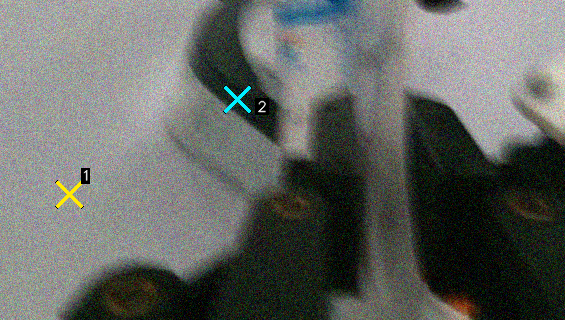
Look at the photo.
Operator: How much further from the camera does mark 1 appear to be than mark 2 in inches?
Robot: 1.7 inches
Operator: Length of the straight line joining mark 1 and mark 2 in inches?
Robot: 3.7 inches
